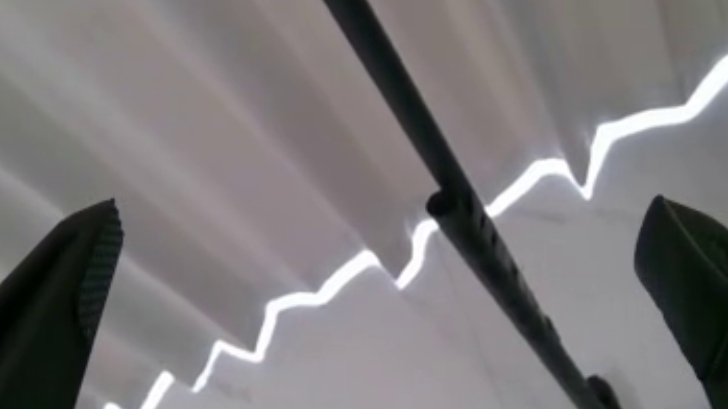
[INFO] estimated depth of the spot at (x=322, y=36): 1.106 m
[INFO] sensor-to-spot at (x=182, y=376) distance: 1.520 m
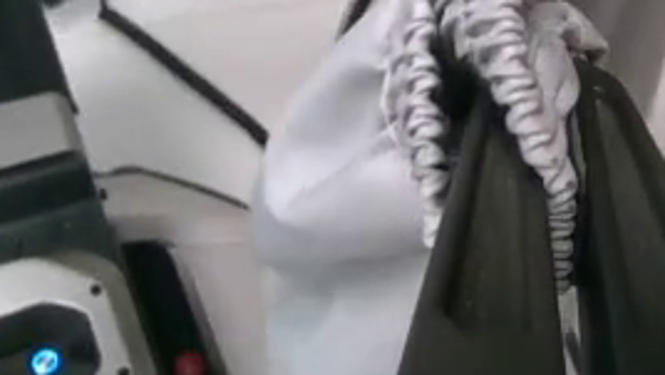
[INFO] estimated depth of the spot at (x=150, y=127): 1.183 m
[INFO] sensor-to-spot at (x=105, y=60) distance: 1.211 m
